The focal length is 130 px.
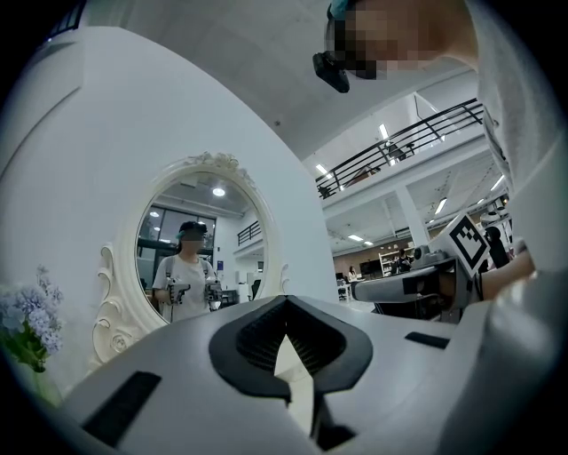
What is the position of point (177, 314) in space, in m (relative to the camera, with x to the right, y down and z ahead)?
(-0.334, 0.268, 0.304)

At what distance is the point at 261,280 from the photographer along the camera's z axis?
0.530 metres

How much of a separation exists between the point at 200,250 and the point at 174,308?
21.6 centimetres

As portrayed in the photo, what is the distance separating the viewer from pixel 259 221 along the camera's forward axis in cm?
61.1

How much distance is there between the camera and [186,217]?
397 millimetres

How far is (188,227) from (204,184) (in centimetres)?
17.8

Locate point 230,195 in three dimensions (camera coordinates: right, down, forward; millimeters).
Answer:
(-241, -145, 557)

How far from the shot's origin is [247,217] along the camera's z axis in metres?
0.599

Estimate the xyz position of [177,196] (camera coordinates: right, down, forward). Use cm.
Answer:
(-35.3, -10.2, 36.7)

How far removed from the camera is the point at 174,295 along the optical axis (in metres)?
0.326

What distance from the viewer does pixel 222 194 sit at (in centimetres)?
53.1

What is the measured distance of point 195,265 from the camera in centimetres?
41.8

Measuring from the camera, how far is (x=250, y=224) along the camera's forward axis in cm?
61.0

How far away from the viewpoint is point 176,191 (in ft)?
1.192
